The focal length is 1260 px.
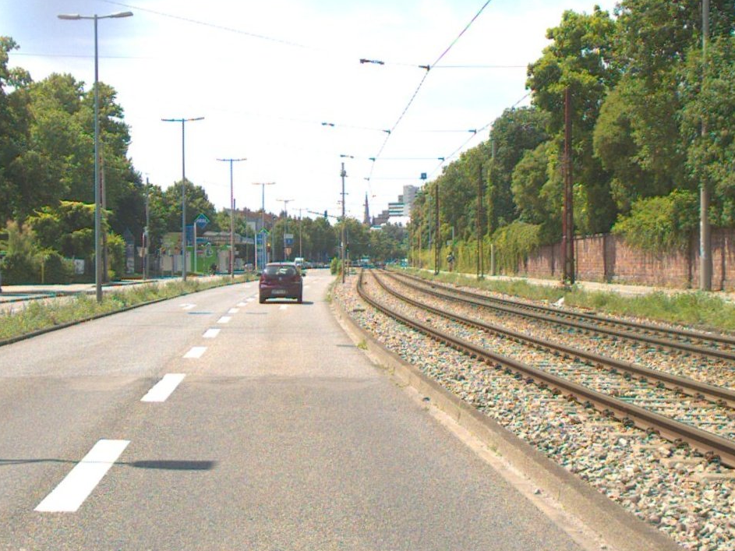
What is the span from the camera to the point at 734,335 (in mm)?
24106

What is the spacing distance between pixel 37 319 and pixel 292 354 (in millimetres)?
9406

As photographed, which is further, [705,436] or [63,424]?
[63,424]

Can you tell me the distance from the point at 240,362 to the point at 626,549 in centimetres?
1390

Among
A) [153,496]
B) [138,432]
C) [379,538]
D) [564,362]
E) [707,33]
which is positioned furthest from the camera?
[707,33]

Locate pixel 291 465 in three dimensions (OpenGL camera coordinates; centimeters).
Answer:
(-59, -141, -978)

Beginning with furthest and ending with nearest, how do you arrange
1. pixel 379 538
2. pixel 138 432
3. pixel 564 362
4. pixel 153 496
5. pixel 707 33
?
pixel 707 33 > pixel 564 362 > pixel 138 432 > pixel 153 496 > pixel 379 538

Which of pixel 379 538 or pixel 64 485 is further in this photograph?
pixel 64 485

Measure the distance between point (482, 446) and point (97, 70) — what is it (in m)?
30.0

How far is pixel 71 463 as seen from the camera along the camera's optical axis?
958cm

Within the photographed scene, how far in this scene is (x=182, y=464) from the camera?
9.75 metres

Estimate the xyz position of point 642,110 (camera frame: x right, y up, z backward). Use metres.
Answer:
(10.37, 5.94, -48.12)

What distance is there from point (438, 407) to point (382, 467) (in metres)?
4.08

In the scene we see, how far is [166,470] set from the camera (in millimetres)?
9413

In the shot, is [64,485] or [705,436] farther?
[705,436]

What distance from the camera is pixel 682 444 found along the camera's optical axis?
9623 mm

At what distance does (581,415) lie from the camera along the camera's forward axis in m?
11.6

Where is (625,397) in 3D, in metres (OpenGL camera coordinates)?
(2.74, -1.24, -13.64)

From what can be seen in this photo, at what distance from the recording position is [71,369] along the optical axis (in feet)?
58.9

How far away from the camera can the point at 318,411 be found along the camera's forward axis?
43.9 ft

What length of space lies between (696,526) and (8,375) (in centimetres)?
1235

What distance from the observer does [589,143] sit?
202ft

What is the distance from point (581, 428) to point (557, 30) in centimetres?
5344
